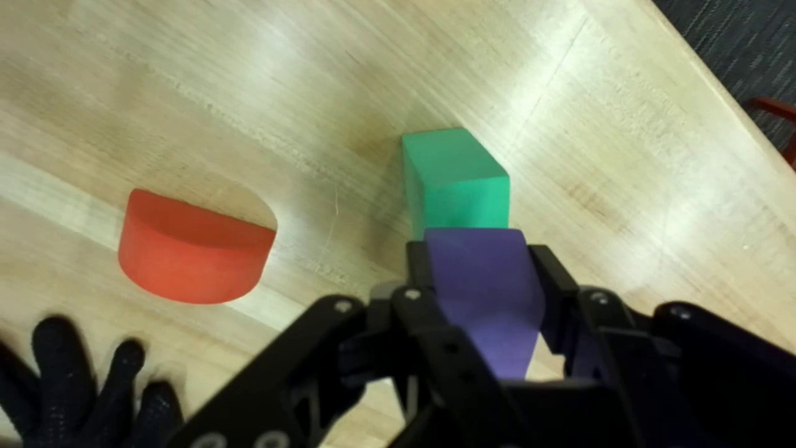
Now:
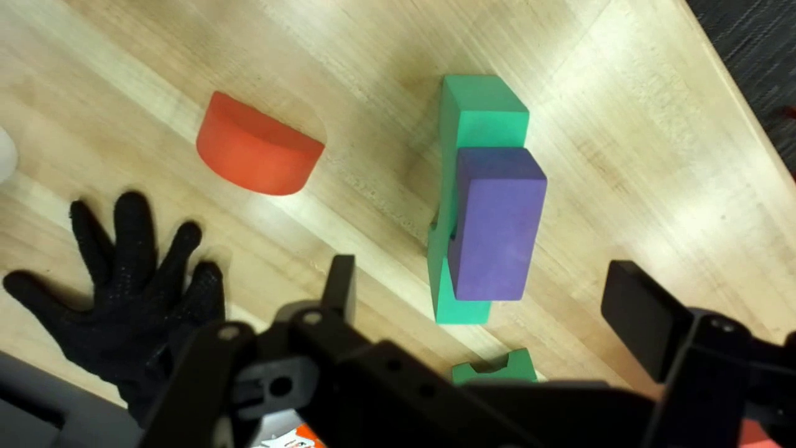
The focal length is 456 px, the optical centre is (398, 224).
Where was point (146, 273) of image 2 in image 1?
[83, 409]
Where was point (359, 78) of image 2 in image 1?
[303, 151]
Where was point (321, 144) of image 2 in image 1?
[271, 231]
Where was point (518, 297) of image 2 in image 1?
hidden
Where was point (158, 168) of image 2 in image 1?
[81, 285]
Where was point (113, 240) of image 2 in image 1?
[37, 374]
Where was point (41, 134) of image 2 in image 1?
out of view
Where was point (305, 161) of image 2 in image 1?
[254, 258]
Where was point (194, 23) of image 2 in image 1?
[96, 115]
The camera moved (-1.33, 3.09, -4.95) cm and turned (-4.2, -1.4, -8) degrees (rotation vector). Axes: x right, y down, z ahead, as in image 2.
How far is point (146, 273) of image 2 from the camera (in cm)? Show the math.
Match in image 1: (83, 409)
Lens distortion: small
Without the rotation = (83, 409) rotated by (4.2, 1.4, 8) degrees = (87, 326)
Parallax in x = 87 - 146 = -59 px
Pixels from centre = 87 - 398 = -311 px
Depth = (focal length × move right - pixels from centre × move ahead) / parallax = (456 × (-1.33) - (-311) × (-4.95)) / (-59) = (-606.48 - 1539.45) / (-59) = -2145.93 / (-59) = 36.4 cm
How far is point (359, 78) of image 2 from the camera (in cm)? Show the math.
Match in image 1: (303, 151)
Lens distortion: small
Without the rotation = (303, 151) rotated by (4.2, 1.4, 8) degrees = (327, 105)
Parallax in x = 327 - 359 = -32 px
Pixels from centre = 327 - 398 = -71 px
Depth = (focal length × move right - pixels from centre × move ahead) / parallax = (456 × (-1.33) - (-71) × (-4.95)) / (-32) = (-606.48 - 351.45) / (-32) = -957.93 / (-32) = 29.9 cm
